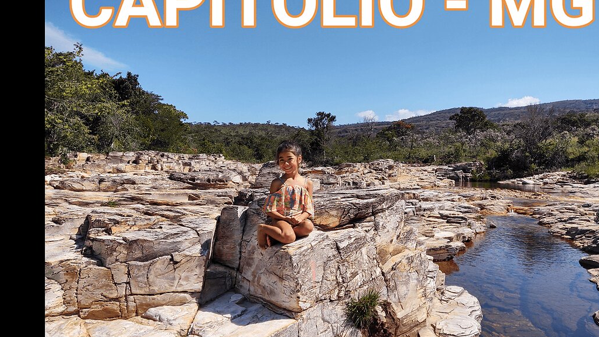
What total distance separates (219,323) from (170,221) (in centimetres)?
189

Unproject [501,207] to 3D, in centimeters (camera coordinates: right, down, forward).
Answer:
(1073, 210, 1627)

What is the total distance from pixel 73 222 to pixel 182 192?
2.81m

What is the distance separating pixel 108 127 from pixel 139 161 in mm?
10015

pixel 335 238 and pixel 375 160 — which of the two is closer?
pixel 335 238

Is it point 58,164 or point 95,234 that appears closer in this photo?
point 95,234

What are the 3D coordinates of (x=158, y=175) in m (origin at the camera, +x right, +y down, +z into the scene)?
(-5.09, 0.24, 12.22)

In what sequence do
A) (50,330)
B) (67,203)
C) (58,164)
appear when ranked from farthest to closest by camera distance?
(58,164) → (67,203) → (50,330)

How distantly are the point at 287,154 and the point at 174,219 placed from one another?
97.1 inches

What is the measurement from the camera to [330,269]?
12.6ft

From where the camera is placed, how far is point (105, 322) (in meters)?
3.67

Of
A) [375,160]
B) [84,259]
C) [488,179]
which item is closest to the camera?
[84,259]

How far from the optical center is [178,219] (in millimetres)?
5066

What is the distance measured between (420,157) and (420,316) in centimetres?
3702

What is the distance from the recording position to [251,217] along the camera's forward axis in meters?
4.39

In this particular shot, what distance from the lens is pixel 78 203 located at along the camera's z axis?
21.1 feet

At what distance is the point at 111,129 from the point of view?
27.7 metres

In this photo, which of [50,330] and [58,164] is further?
[58,164]

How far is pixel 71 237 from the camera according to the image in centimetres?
487

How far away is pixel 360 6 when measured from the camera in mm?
4711

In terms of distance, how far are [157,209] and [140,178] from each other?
4541mm

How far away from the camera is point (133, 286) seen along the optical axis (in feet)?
12.8

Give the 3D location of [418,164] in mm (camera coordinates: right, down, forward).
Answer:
(14161, -518, 36962)
